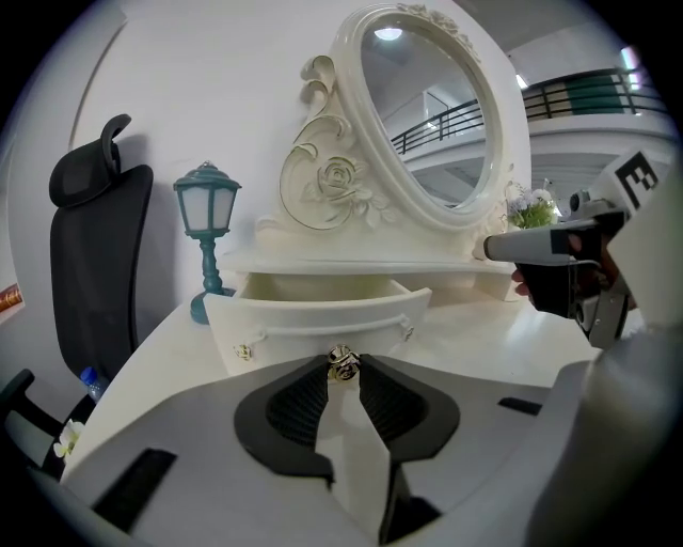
- What's the depth to the gold knob at pixel <343, 361>? Say it as you would aloud.
- Ninety-nine millimetres
- So how far is the teal lantern lamp at pixel <209, 230> from point <261, 322>? Say it as you would aloud.
- One hundred thirty millimetres
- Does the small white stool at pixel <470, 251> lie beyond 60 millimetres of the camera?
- Not in this picture
